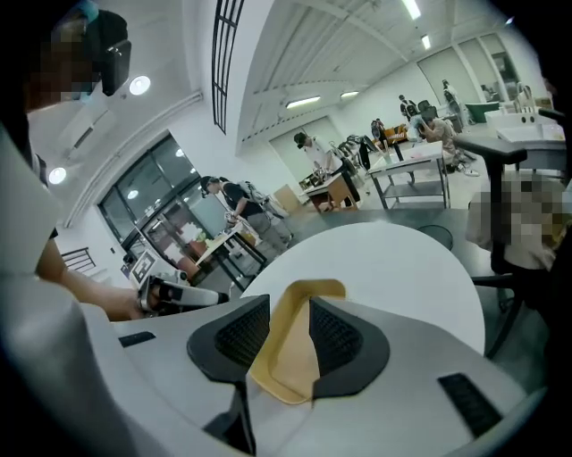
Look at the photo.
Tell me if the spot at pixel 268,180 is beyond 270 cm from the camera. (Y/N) Y
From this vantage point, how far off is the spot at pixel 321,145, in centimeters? About 181.0 cm.
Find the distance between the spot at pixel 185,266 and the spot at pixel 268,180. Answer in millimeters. Close to 3760 mm.
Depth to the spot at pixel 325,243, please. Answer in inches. The camera is 14.2 in from the spot at pixel 325,243.
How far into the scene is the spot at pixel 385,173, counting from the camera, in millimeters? About 1058 mm.
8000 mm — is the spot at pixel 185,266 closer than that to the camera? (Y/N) Y
